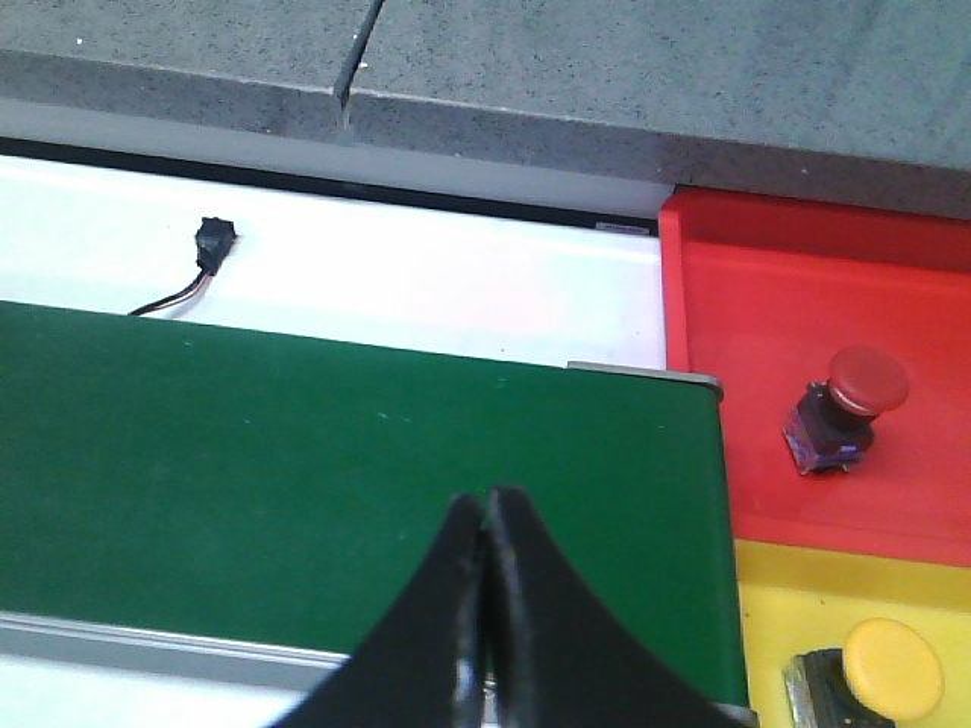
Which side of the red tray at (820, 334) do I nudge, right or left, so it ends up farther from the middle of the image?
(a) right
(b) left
b
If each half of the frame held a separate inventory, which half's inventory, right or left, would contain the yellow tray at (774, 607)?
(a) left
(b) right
b
